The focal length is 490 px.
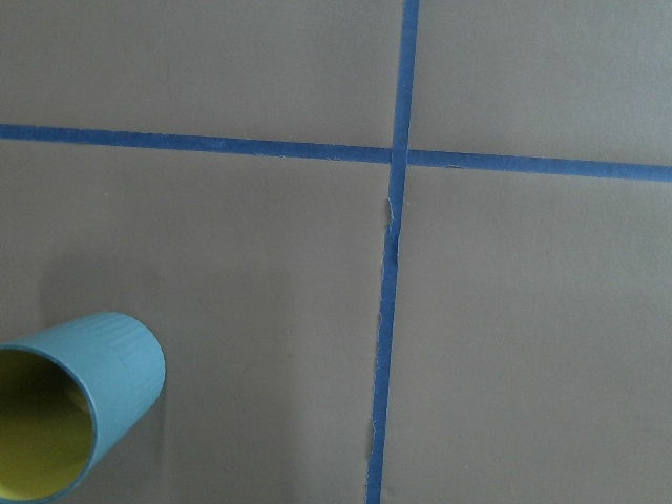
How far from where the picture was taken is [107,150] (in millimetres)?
325

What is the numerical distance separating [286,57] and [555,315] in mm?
248

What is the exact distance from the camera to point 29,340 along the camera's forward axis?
0.817ft

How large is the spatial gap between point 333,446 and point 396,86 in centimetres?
24.6

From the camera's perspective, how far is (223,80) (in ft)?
1.051

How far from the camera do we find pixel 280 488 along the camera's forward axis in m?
0.336

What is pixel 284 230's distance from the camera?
32.6 centimetres

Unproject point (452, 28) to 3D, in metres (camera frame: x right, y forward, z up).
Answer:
(0.074, 0.314, 0.143)

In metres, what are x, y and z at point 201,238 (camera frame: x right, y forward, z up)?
(-0.092, 0.327, 0.008)

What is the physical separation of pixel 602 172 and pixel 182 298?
0.292 meters

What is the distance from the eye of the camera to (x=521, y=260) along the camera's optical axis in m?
0.323

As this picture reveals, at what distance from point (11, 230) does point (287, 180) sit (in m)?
0.192

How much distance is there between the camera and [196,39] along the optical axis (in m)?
0.319

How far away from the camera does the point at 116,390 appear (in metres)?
0.264

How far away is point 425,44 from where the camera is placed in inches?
12.41

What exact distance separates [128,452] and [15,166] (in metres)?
0.210

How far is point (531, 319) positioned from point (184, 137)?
10.32 inches

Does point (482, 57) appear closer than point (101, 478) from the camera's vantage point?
Yes

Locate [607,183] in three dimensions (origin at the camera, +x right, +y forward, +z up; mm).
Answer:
(177, 318, 44)
